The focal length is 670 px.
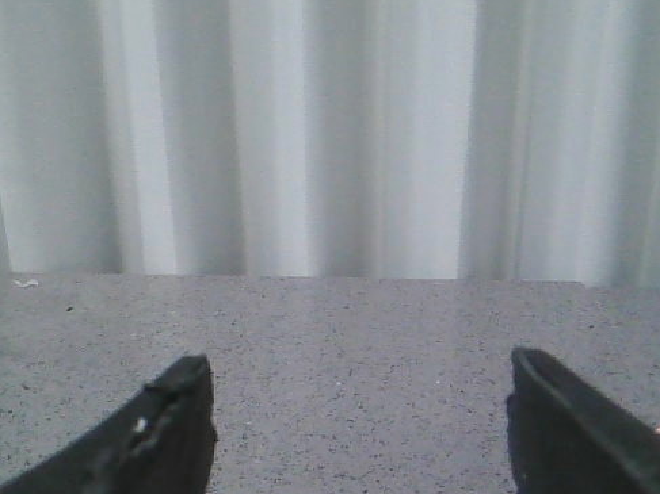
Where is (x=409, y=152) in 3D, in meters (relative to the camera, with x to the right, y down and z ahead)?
(0.081, -0.096, 0.669)

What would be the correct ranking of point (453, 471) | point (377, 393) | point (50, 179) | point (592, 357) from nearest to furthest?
point (453, 471) < point (377, 393) < point (592, 357) < point (50, 179)

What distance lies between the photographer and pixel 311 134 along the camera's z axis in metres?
0.671

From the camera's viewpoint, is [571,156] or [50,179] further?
[50,179]

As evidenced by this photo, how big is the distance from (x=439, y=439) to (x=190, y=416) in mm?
360

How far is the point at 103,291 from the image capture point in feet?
2.181

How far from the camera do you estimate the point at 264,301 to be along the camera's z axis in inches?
25.11

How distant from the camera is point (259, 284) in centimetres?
67.8

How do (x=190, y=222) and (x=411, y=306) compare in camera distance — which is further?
(x=190, y=222)

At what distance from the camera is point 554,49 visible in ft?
2.022

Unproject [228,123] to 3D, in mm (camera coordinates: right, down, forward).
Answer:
(-101, -123, 672)

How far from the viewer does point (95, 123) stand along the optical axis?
0.679 metres

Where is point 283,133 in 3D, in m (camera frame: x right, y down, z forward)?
(-0.046, -0.114, 0.672)

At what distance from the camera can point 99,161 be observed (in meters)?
0.694

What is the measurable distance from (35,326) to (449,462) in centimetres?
37.9

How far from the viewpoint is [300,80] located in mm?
652

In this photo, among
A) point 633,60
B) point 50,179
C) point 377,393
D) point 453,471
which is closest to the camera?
point 453,471

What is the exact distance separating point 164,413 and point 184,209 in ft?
2.077

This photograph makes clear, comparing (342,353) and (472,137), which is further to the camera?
(472,137)

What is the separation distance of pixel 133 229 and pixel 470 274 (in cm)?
36.1

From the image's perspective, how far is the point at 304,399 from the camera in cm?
47.6

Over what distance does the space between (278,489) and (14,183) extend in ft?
1.563

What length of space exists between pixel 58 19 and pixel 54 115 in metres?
0.092
